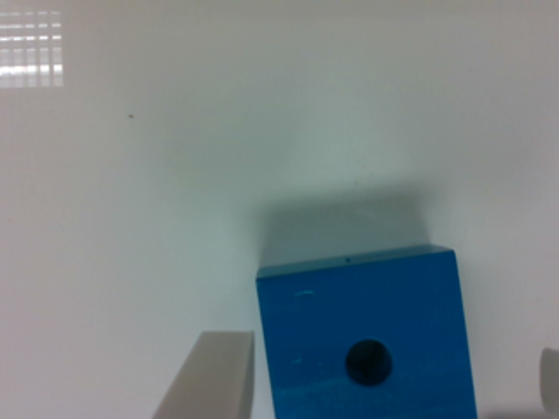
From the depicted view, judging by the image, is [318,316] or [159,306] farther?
[159,306]

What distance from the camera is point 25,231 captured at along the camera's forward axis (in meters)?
0.210

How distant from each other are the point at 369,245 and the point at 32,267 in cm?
13.3

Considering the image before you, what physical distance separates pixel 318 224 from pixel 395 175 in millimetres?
36

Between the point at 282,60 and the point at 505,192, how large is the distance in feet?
0.337

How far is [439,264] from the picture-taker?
18.5 cm

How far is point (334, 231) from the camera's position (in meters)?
0.213

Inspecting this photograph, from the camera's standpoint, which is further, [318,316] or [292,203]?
[292,203]

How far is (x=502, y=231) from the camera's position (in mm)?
214

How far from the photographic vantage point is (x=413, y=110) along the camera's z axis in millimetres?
212

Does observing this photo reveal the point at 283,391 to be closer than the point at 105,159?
Yes

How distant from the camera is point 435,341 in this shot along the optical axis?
186 mm

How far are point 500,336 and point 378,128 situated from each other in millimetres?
96

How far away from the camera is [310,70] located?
210 millimetres

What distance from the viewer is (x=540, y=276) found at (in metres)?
0.215

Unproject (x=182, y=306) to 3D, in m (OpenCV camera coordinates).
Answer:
(-0.039, 0.039, 0.212)

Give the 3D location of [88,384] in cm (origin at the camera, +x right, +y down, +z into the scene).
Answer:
(-7.6, 7.0, 21.3)

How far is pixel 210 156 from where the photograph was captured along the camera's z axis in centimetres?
21.1

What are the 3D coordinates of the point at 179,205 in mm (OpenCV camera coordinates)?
(-40, -1, 211)

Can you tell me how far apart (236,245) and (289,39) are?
0.083 metres
